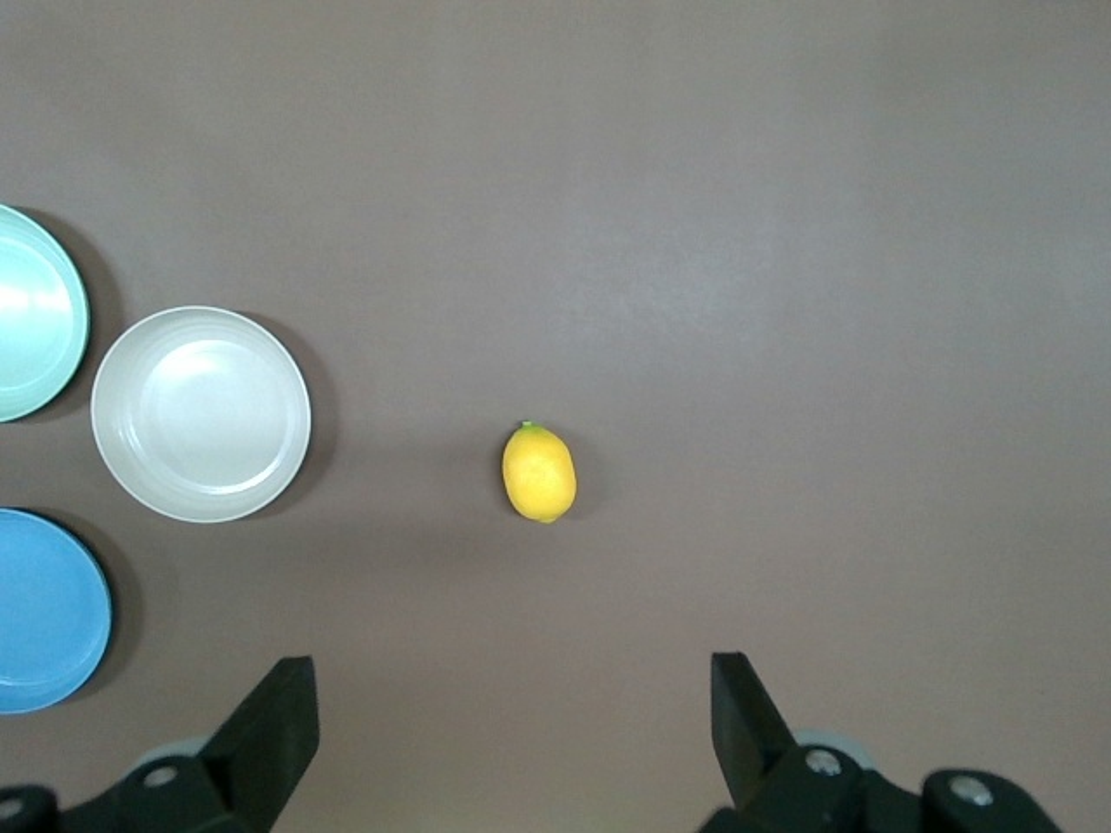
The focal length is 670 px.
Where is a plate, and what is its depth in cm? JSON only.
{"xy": [202, 417], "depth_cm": 62.4}
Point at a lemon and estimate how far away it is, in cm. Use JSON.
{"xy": [539, 469], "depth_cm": 58.0}
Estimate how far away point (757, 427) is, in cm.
63.8
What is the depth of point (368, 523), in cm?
64.3
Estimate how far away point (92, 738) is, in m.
0.661
